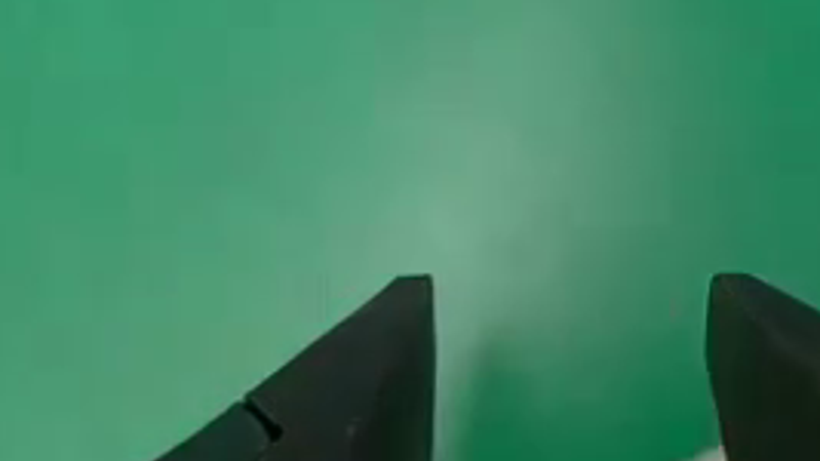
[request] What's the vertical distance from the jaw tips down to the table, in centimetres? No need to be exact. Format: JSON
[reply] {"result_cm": 3}
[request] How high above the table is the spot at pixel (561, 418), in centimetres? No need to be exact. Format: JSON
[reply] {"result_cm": 0}
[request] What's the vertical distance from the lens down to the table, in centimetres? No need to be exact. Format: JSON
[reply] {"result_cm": 14}
